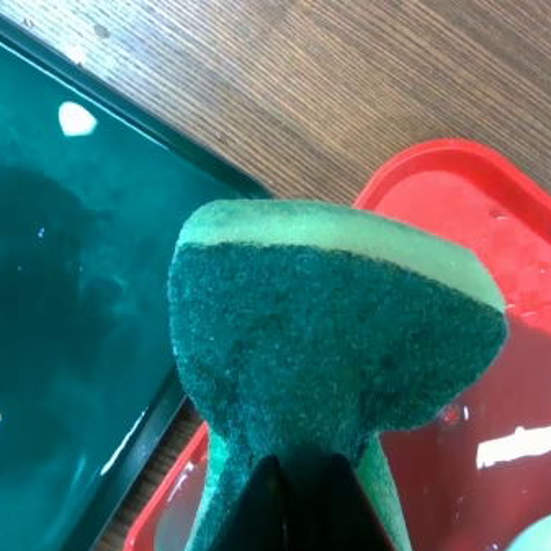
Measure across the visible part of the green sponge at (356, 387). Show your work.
Real span ~ 5.4 cm
Opposite edges: (186, 390), (464, 386)
Span in pixels = sqrt((464 - 186)**2 + (390 - 386)**2) = 278 px
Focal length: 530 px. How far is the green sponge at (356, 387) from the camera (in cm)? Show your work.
Distance from the camera = focal length * real span / span in pixels = 530 * 5.4 / 278 = 10.3 cm
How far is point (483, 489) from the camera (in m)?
0.309
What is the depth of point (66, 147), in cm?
24.0
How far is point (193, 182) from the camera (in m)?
0.250
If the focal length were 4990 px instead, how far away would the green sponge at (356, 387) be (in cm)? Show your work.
Distance from the camera = focal length * real span / span in pixels = 4990 * 5.4 / 278 = 96.9 cm
